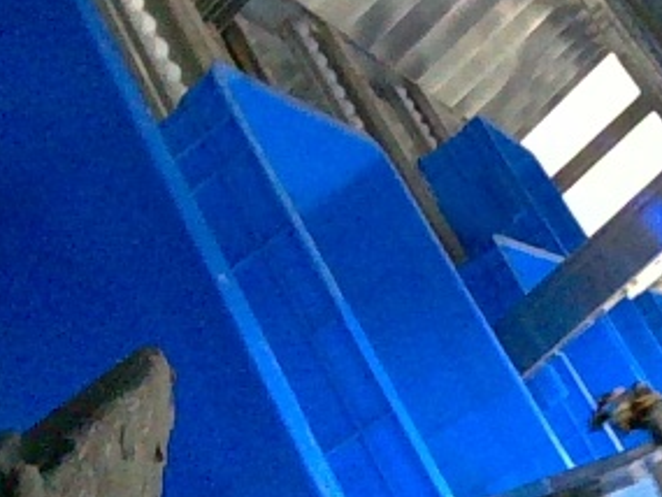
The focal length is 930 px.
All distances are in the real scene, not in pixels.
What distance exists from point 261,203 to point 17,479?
0.574 m

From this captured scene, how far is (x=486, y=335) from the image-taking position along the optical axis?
2.973ft

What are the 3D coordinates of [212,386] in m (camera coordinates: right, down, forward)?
(-0.057, 0.067, 0.473)

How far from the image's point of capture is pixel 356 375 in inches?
24.03

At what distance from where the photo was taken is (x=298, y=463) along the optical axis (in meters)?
0.450

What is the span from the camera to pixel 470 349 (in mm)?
906

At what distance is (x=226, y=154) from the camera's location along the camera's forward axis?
66.8 centimetres

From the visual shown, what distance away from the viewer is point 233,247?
0.652m

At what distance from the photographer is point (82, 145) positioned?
524 millimetres

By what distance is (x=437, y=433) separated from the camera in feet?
2.940

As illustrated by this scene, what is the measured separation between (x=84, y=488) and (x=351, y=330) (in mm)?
534

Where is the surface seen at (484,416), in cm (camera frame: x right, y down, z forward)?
(14.8, 16.1, 89.0)

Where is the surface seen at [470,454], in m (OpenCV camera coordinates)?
(0.134, 0.194, 0.886)

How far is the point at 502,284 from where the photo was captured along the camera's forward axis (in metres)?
1.151
